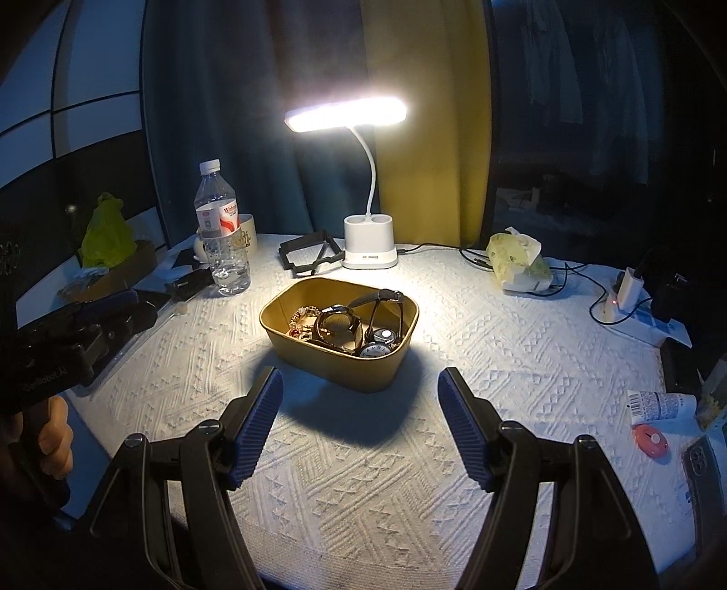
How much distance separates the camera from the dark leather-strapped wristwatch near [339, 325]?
33.6cm
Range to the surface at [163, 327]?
36.8cm
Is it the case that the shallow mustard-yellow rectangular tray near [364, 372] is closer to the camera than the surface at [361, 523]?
No
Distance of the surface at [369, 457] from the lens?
21.1cm
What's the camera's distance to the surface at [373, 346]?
30.2cm
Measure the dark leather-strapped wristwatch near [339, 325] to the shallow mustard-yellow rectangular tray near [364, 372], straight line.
9.8cm
